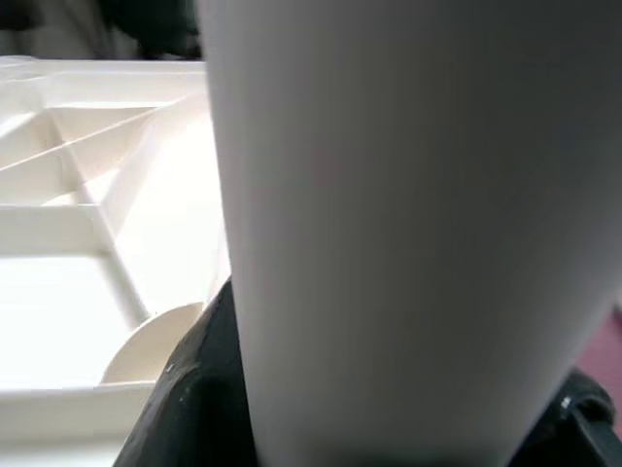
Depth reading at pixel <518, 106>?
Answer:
~44 mm
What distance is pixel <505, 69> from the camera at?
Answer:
~43 mm
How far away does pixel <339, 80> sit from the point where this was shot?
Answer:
~46 mm
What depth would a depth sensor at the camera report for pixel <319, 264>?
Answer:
~55 mm
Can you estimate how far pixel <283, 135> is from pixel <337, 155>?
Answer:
~8 mm
